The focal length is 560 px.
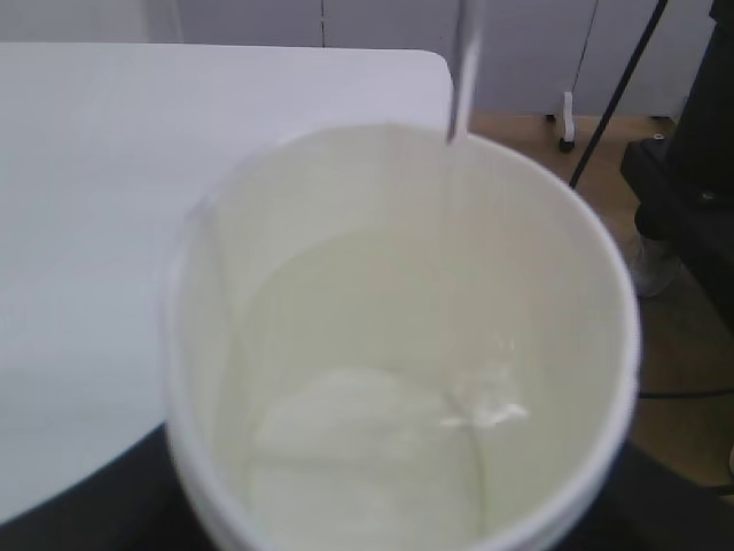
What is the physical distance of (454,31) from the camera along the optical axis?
172.5 cm

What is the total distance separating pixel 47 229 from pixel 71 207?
0.024 metres

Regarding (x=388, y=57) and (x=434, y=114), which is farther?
(x=388, y=57)

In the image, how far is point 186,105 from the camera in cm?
49.0

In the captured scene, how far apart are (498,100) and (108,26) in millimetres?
1238

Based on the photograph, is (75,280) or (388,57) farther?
(388,57)

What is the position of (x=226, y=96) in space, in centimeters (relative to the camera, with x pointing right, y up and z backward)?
(-12.5, 14.2, -50.4)

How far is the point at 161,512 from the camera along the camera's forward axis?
0.069 m

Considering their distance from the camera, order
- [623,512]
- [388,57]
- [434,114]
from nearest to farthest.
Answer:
[623,512] < [434,114] < [388,57]

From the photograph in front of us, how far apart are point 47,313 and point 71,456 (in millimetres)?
93

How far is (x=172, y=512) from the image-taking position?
0.070 metres

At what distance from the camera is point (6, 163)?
0.410 m

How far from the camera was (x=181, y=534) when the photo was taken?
0.241 feet

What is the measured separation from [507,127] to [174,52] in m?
1.660

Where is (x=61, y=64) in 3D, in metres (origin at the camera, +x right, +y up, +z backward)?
(-0.292, 0.183, -0.544)

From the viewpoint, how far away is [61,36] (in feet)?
3.357

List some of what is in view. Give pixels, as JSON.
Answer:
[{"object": "cup", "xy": [345, 264]}]

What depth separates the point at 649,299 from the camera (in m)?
1.407
